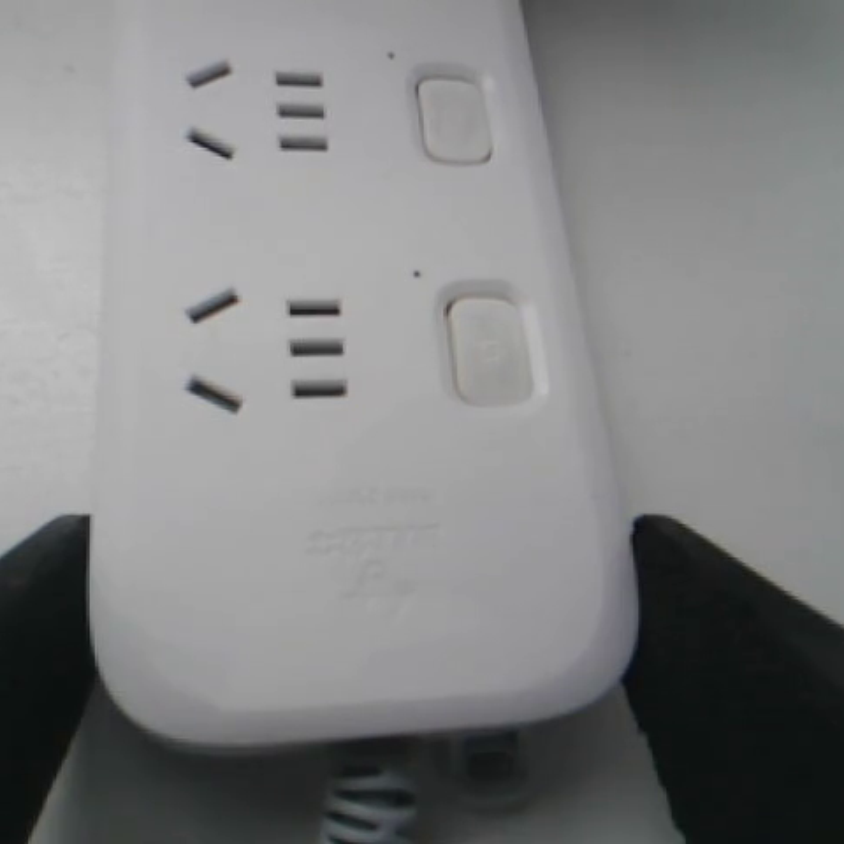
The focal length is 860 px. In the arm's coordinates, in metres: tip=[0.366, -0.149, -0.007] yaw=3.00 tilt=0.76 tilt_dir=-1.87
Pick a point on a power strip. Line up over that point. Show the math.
Power strip: pixel (359, 531)
Going straight down, the gripper lands at: (371, 613)
Gap right in the picture ≈ -0.003 m
Gap up in the picture ≈ 0.010 m
Picture right, in the arm's axes = (cos(yaw), sin(yaw)) = (cos(3.00), sin(3.00)) = (-0.990, 0.141)
Picture up, in the arm's axes = (-sin(yaw), cos(yaw)) = (-0.141, -0.990)
Move = gap right * picture right + gap up * picture up = -0.003 * (-0.990, 0.141) + 0.010 * (-0.141, -0.990) = (0.002, -0.010) m
Target = tip + move = (0.366, -0.149) + (0.002, -0.010) = (0.368, -0.159) m
Distance to move = sqrt(0.002^2 + (-0.010)^2) = 0.010 m
Already lined up (within 0.02 m)? 0.010 < 0.02, so yes
